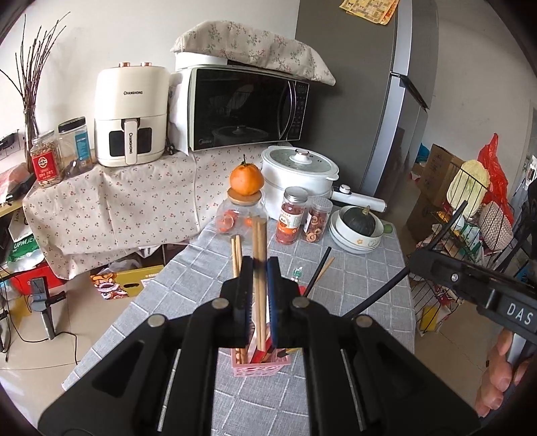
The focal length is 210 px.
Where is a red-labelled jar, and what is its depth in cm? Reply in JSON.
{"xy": [295, 197], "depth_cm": 46.8}
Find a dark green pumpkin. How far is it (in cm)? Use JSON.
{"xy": [358, 220], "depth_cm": 50.4}
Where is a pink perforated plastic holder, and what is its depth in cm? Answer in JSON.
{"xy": [260, 368], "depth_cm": 22.2}
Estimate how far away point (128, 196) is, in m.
0.53
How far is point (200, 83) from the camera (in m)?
0.44
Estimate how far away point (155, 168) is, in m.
0.54
